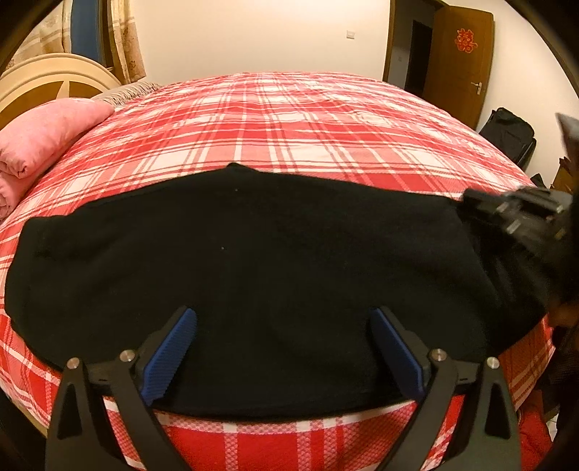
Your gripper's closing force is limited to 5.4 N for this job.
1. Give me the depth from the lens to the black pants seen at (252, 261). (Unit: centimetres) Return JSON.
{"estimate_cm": 11.9}
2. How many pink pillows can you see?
I can see one pink pillow.
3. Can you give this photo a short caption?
Dark garment spread on a bed
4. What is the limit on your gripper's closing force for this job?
My gripper's closing force is limited to 5.4 N.
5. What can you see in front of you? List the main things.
I can see a black garment, a bed with a red and white patterned cover, a pink pillow, a wooden door and parts of a gripper.
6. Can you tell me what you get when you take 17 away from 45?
Taking 17 away from 45 leaves 28.
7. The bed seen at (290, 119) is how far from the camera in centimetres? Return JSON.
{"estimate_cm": 31.9}
